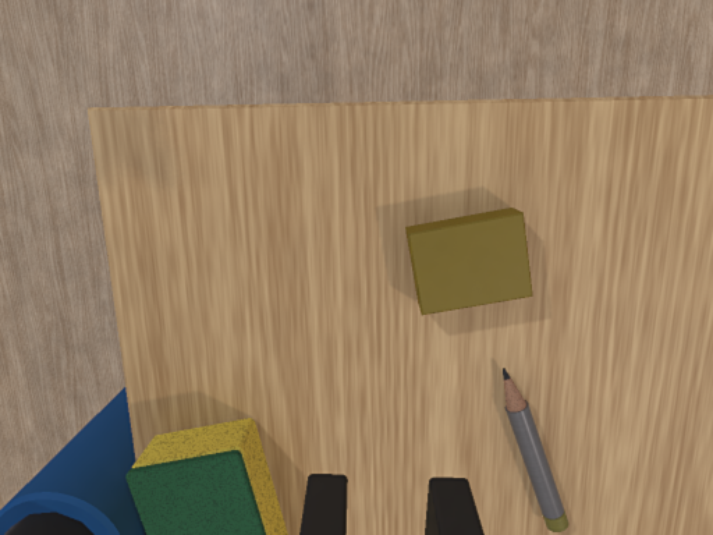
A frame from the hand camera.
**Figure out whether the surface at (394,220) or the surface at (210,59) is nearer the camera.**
the surface at (394,220)

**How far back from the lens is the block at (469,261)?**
around 10.5 in

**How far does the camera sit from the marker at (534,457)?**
around 12.0 in

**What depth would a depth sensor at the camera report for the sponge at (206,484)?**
around 11.2 in

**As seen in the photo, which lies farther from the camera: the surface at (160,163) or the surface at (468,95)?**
the surface at (468,95)

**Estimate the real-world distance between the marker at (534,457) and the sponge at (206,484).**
around 7.6 in

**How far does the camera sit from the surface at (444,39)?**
around 44.2 in

